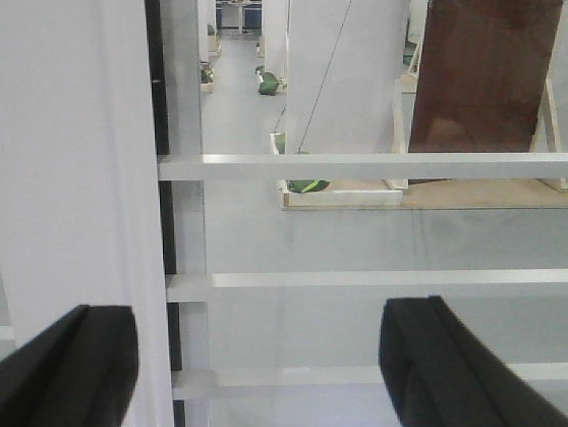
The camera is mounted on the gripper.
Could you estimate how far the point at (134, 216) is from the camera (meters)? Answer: 0.283 meters
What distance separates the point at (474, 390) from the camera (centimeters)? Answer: 8.5 centimeters
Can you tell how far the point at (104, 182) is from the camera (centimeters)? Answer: 25.7 centimeters
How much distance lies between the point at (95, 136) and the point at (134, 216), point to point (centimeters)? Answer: 5.7 centimeters
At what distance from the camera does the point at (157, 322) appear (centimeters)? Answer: 30.0 centimeters
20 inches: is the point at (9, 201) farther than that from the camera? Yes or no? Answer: no
